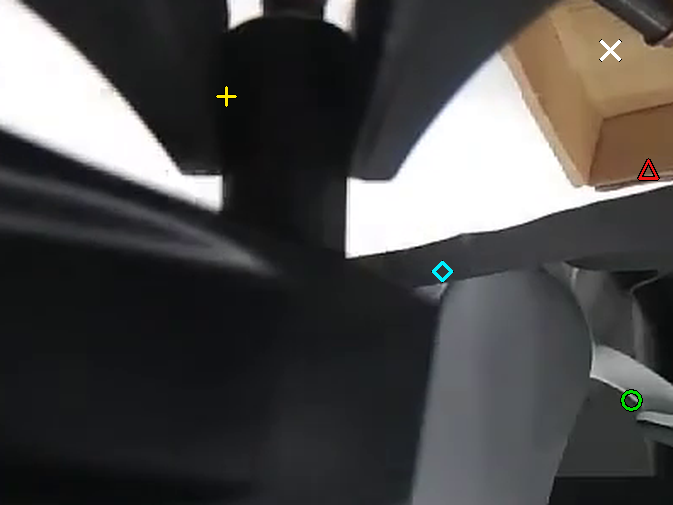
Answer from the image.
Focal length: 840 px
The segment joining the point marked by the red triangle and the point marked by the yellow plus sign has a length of 34.8 centimetres.
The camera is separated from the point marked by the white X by 40.0 centimetres.
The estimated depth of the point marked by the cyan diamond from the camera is 61.3 centimetres.
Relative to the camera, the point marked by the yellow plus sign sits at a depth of 11.0 centimetres.
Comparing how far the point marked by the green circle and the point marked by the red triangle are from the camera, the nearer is the point marked by the red triangle.
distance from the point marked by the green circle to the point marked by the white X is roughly 84.3 centimetres
